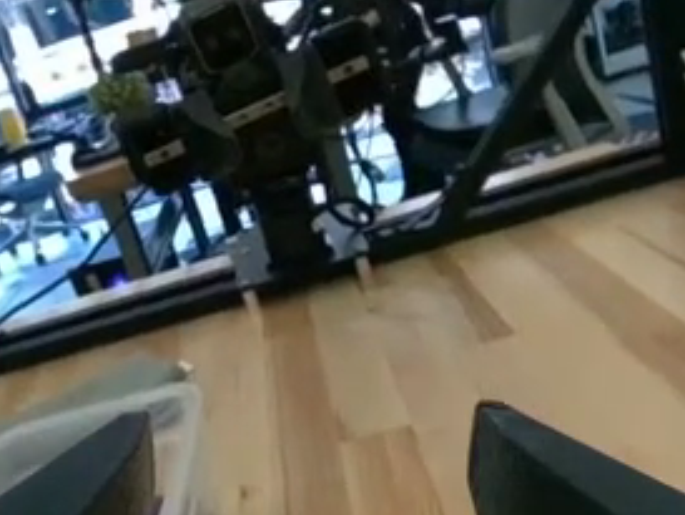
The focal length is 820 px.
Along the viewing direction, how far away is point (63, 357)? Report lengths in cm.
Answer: About 75.3 cm.
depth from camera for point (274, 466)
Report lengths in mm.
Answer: About 477 mm.
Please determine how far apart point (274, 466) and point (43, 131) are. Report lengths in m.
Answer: About 4.387 m.
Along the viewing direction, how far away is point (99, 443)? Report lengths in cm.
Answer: About 9.0 cm.
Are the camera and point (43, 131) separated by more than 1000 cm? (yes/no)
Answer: No.
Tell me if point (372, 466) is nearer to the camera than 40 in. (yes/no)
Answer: Yes.
